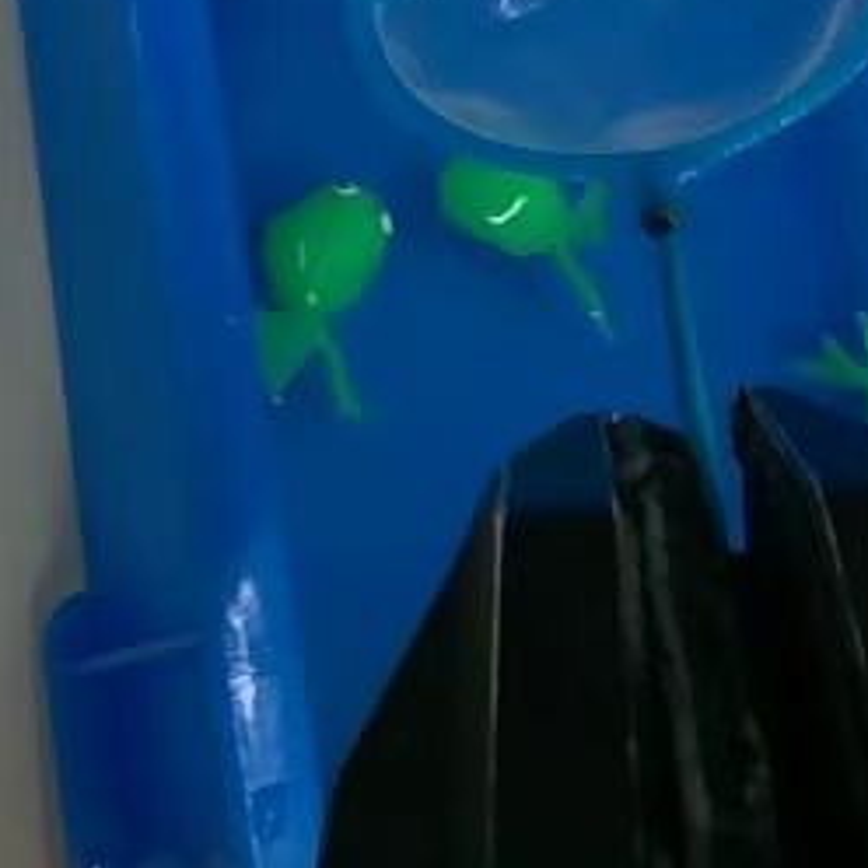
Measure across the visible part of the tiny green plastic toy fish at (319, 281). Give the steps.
Real size ≈ 3.2 cm
Edge pixels: (302, 374), (337, 188)
Size in pixels = √((337 - 302)² + (374 - 188)²) = 189 px
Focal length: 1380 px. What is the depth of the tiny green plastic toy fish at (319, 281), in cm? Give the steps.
Depth = focal length × real size / size in pixels = 1380 × 3.2 / 189 = 23.4 cm
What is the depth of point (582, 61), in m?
0.193
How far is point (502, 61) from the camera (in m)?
0.194
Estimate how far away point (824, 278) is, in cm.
29.5
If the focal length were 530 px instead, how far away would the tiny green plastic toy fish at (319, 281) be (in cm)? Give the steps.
Depth = focal length × real size / size in pixels = 530 × 3.2 / 189 = 9.0 cm
